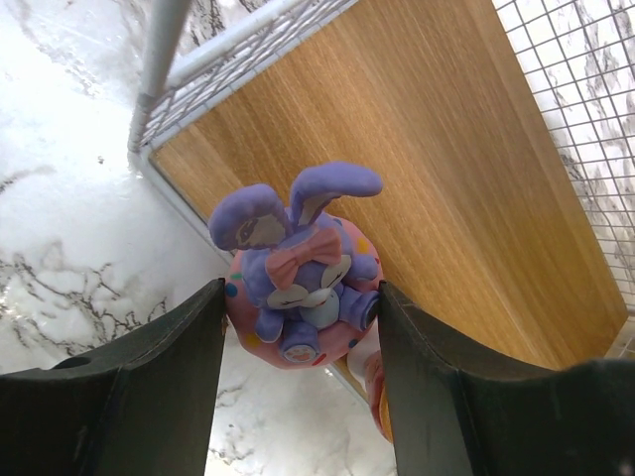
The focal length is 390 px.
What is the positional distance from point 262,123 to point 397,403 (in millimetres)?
112

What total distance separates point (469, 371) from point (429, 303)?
0.465ft

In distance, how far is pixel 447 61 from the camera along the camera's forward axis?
0.196 meters

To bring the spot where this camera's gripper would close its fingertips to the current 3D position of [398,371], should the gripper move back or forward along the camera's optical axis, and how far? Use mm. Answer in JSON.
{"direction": "back", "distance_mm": 46}

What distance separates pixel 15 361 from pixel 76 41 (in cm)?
11.5

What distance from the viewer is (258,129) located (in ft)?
0.505

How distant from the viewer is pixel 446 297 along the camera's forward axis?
0.680ft

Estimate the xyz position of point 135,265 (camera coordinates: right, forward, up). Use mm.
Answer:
(-71, 149, -9)

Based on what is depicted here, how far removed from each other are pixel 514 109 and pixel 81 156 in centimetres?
21.8

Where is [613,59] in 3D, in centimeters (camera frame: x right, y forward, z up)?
(21.4, 28.0, 13.3)

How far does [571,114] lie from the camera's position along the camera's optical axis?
0.260 meters

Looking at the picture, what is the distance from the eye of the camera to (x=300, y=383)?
0.185 metres

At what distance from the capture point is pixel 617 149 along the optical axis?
0.292m

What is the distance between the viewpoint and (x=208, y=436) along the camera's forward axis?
11.5 centimetres

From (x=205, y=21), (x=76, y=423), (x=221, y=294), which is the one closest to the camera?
(x=76, y=423)

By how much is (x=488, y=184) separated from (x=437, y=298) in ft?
0.231

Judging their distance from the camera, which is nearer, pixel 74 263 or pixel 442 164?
pixel 74 263

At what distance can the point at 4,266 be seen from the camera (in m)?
0.131

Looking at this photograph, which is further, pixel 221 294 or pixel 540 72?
pixel 540 72

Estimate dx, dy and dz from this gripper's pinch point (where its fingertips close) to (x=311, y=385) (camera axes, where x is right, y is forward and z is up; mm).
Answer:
(2, 38, -50)

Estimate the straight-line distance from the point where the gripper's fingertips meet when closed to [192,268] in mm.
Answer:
47

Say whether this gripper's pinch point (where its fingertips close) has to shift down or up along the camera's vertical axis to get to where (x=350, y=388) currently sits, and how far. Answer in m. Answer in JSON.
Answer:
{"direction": "down", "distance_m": 0.055}

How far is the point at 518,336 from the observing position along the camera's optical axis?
0.236 metres

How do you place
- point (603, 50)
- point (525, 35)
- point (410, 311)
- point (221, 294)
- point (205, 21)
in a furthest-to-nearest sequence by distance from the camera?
point (603, 50) → point (525, 35) → point (205, 21) → point (221, 294) → point (410, 311)

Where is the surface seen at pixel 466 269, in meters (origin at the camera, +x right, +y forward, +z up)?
(0.080, 0.212, -0.014)

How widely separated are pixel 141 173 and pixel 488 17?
0.194 m

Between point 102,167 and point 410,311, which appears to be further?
point 102,167
